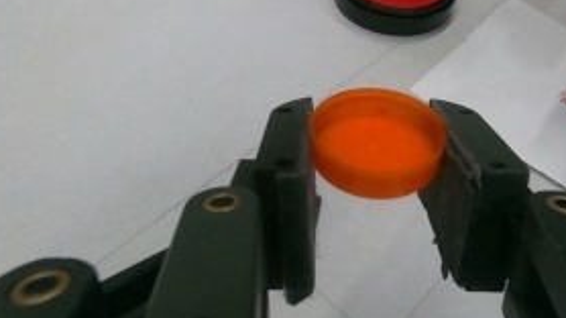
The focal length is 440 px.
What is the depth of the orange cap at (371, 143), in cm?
8.3
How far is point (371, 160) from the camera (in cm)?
7.9
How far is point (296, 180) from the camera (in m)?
0.071
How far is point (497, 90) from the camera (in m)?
0.220
